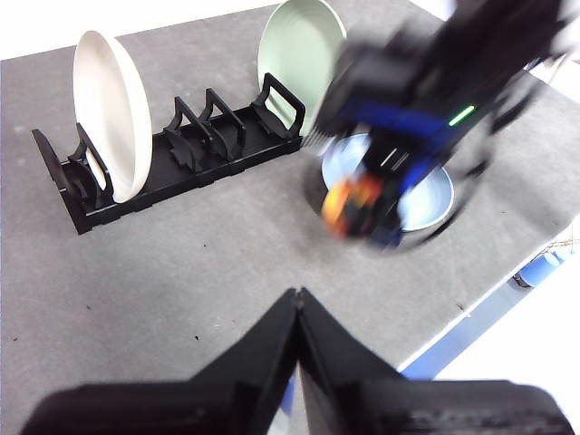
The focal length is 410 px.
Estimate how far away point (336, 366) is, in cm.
8.3
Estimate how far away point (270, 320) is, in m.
0.10
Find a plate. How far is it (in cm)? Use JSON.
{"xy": [111, 108], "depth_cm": 52.8}
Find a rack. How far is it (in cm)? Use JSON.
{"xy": [198, 153], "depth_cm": 60.5}
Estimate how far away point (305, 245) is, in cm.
54.4
